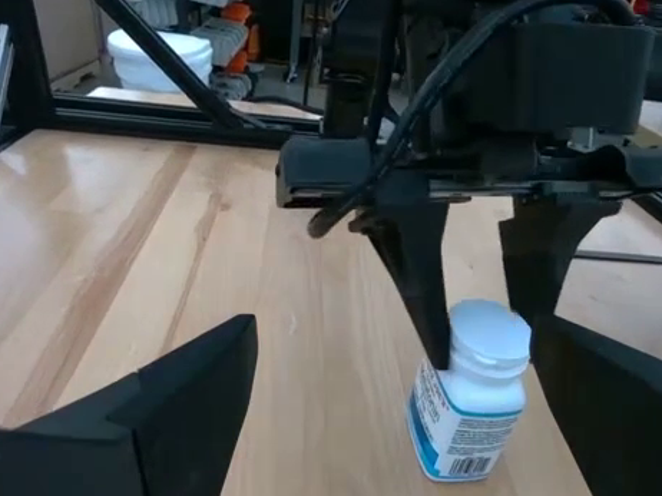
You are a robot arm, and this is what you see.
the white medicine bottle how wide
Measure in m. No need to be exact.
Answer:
That'd be about 0.05m.
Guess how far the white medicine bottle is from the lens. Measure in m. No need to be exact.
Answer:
Close to 0.20m.
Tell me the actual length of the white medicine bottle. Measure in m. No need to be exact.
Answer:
Probably 0.09m.
